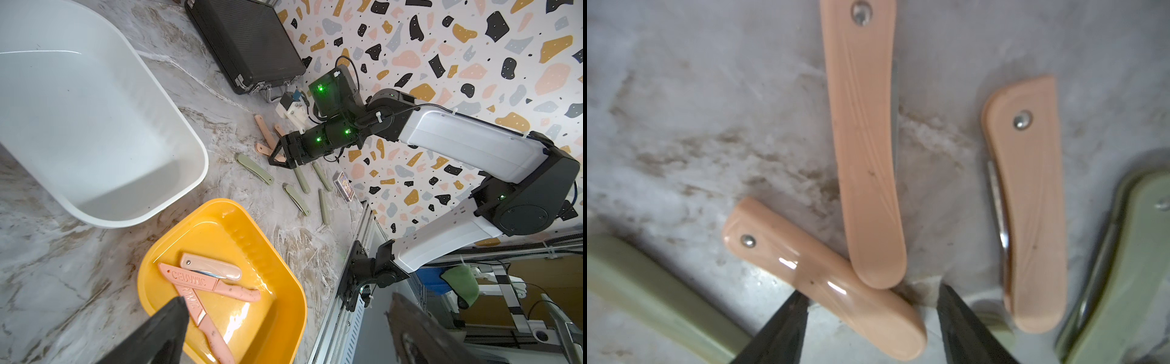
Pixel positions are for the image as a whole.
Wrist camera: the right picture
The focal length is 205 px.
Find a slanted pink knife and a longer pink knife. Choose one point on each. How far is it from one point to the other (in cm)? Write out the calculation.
Slanted pink knife: pixel (824, 281), depth ≈ 8.3 cm
Longer pink knife: pixel (864, 157), depth ≈ 6.9 cm
Offset in the image plane ≈ 4.8 cm
Depth offset = 8.3 - 6.9 = 1.4 cm
Straight-line distance = sqrt(offset in the image plane^2 + depth offset^2) = sqrt(4.8^2 + 1.4^2) = 5.0 cm
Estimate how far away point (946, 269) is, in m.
0.09
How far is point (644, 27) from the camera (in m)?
0.07
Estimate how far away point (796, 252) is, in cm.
8.1
